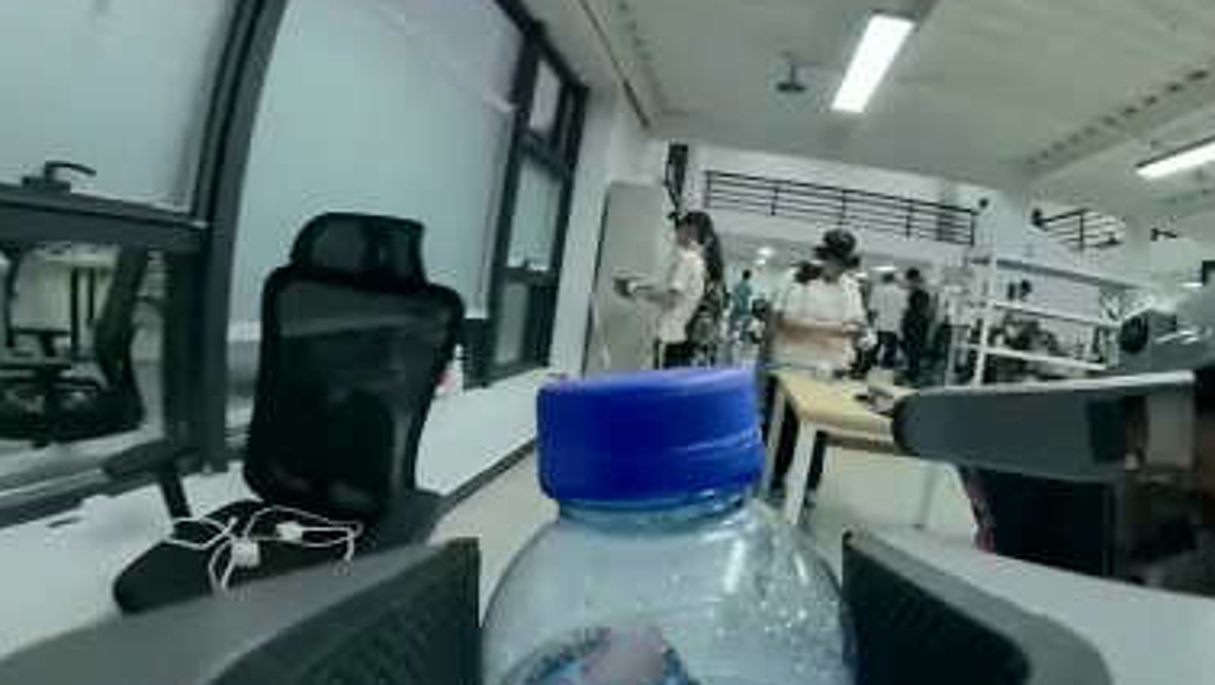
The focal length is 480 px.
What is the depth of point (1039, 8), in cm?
189.4
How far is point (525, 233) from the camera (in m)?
3.15
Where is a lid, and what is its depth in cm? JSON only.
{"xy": [657, 435], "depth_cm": 6.8}
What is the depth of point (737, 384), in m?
0.07
